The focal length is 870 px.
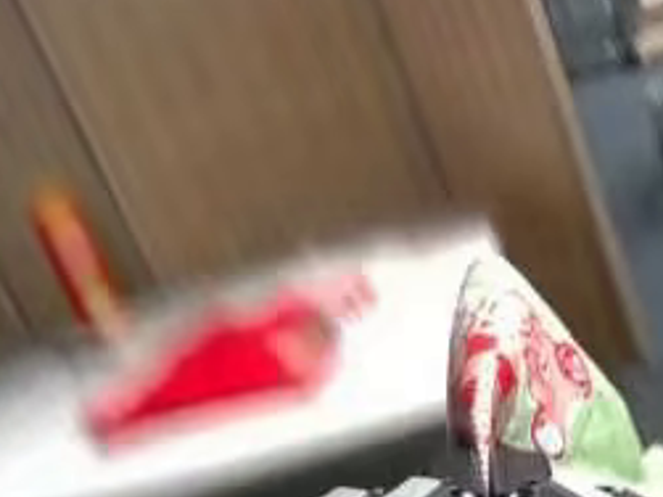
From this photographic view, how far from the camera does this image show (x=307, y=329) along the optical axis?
875 millimetres

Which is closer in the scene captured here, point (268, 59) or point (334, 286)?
point (334, 286)

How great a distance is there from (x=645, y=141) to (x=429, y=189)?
9.660 feet

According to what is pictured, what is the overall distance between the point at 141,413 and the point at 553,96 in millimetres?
548

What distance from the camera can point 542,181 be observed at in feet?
3.525

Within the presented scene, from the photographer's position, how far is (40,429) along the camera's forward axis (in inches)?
38.57

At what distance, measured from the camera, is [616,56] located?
5.916 m

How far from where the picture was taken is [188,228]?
143.3cm

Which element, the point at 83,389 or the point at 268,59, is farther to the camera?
the point at 268,59

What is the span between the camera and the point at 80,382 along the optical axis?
1082mm

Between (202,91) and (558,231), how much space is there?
605mm

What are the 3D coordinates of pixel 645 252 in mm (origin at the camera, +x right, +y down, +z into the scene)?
(1055, 13, 2799)

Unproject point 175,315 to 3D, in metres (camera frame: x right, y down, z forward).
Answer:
(-0.199, 0.089, 1.177)

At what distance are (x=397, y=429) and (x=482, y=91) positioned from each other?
0.612 metres

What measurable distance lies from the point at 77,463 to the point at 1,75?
74.1cm

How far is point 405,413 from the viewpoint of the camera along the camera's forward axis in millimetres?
668

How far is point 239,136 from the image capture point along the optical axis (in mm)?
1393

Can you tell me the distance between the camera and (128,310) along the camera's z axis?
4.288ft

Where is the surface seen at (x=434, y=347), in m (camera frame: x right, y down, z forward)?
(0.093, 0.088, 0.765)

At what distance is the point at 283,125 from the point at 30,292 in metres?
0.496
